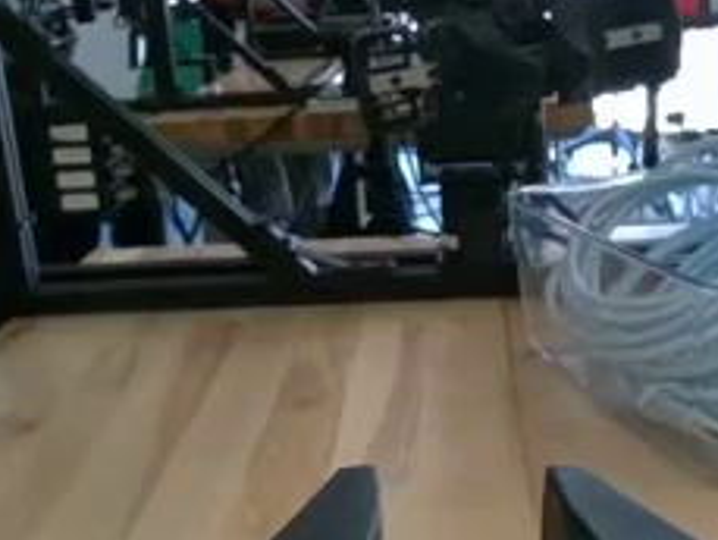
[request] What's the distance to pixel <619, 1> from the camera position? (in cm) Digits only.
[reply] 58.1
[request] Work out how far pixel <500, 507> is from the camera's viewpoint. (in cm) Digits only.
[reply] 46.7
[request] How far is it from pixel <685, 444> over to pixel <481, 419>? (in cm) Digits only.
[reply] 10.9
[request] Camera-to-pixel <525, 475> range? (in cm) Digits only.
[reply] 49.1
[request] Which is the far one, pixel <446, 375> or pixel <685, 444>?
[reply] pixel <446, 375>
